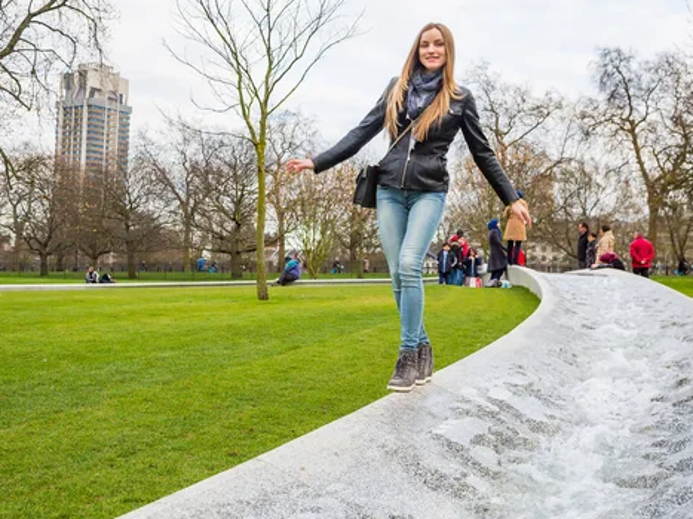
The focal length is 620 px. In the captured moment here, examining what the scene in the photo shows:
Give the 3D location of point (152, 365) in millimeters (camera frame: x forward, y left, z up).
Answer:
(5975, 1831, -999)

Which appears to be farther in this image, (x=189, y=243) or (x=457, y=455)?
(x=189, y=243)

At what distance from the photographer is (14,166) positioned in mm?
13966

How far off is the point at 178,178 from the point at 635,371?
43.9 metres

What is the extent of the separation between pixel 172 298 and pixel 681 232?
213 ft

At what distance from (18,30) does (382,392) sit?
40.0 feet

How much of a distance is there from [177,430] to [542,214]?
3959 centimetres

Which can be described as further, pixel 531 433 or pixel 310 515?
pixel 531 433

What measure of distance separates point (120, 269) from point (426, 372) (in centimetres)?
6627

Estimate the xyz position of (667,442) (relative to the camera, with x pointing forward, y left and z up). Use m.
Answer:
(3.64, -1.88, -1.07)

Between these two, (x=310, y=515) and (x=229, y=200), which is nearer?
(x=310, y=515)

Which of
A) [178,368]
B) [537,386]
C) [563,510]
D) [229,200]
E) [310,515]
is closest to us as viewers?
[310,515]

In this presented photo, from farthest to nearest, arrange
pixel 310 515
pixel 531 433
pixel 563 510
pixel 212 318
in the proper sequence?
pixel 212 318 → pixel 531 433 → pixel 563 510 → pixel 310 515

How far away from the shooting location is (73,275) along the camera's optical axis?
163ft

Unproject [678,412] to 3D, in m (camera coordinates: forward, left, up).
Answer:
(4.08, -2.19, -1.01)

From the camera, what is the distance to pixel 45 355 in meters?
6.62

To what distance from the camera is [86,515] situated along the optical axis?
2.64m

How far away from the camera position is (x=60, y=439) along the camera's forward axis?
144 inches

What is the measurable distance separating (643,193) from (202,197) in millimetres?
27963

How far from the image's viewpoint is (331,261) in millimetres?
67536

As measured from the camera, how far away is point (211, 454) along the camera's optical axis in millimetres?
3388

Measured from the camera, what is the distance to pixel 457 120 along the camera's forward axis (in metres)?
4.06

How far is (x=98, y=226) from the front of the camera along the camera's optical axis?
44.3 metres
